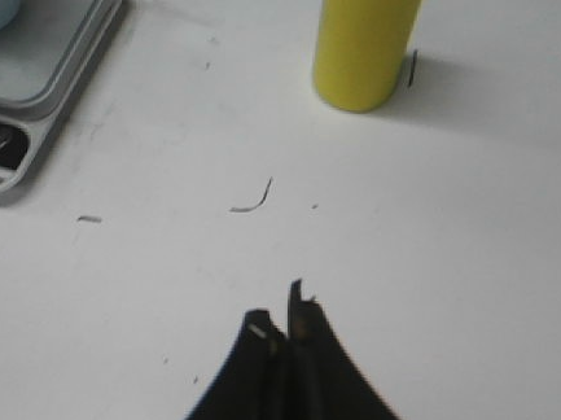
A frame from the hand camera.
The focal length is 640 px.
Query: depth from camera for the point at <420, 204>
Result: 17.2 in.
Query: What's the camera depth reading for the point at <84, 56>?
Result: 18.1 in.
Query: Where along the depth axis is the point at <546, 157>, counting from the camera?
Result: 18.2 in.
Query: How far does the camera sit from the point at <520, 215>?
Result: 17.1 in.
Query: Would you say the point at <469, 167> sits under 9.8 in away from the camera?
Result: No.
